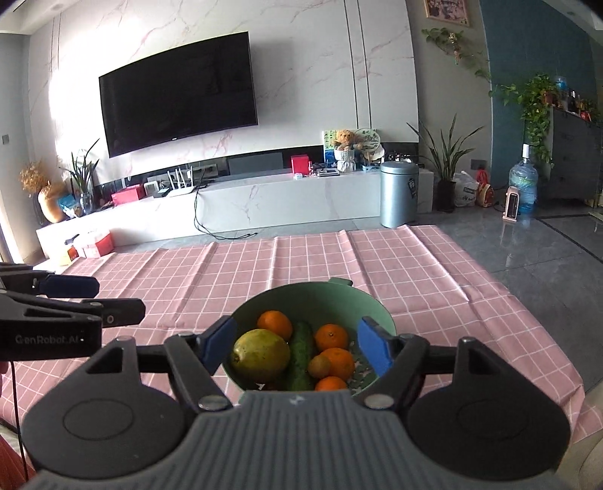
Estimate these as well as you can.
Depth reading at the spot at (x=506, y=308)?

about 1.2 ft

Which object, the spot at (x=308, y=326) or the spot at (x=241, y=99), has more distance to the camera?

the spot at (x=241, y=99)

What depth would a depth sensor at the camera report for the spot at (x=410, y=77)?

about 5.4 ft

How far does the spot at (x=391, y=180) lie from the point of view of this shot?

about 5.1 ft

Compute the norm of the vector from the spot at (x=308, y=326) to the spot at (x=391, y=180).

about 4.6 ft

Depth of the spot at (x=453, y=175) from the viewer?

about 6.0 ft

